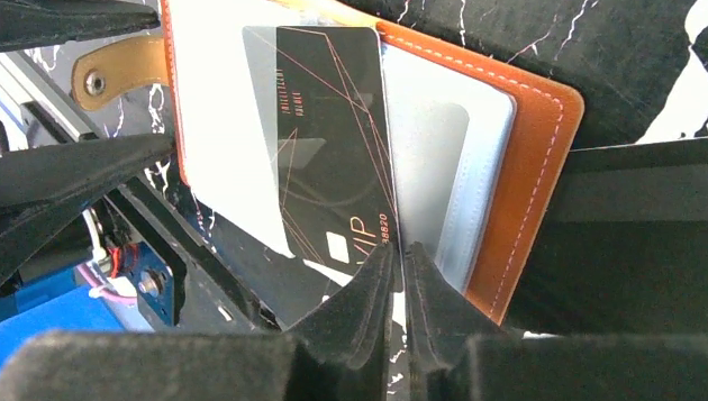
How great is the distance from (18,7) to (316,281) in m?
0.139

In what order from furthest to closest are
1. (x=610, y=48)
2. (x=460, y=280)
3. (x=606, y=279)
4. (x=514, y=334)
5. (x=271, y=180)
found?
(x=271, y=180)
(x=460, y=280)
(x=606, y=279)
(x=610, y=48)
(x=514, y=334)

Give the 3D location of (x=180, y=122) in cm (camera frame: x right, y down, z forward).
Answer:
(-7.0, -3.1, 20.4)

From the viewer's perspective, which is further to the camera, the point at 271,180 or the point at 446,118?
the point at 271,180

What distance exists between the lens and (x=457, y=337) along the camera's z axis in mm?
77

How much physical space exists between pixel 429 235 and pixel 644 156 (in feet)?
0.209

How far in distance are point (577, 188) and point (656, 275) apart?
28 millimetres

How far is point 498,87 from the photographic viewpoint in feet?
0.370

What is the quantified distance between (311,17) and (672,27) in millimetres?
92

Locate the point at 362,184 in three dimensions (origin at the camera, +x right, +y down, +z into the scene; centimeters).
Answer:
(0.3, -0.5, 15.5)

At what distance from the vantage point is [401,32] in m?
0.124

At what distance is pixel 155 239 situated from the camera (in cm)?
32.1

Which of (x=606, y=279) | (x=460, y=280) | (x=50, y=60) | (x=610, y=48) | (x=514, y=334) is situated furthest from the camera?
(x=50, y=60)

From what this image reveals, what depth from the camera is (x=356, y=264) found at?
0.121 meters

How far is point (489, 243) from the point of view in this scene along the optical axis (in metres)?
0.132

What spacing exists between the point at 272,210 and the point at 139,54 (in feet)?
0.266

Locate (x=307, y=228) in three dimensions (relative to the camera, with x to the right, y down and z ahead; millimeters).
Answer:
(-17, 10, 182)

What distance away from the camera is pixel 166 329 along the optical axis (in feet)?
1.225

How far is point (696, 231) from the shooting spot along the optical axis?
0.100 metres

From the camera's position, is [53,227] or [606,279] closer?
[606,279]

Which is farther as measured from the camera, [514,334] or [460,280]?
[460,280]

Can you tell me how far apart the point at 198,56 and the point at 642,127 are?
0.146 m

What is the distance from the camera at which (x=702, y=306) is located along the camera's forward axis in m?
0.104
